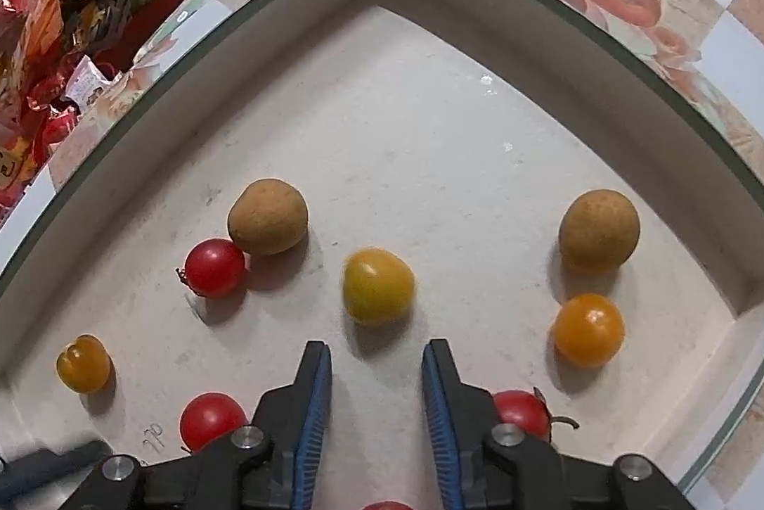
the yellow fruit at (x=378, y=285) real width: 2.0 cm.
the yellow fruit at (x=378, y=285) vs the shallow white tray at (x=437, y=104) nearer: The yellow fruit.
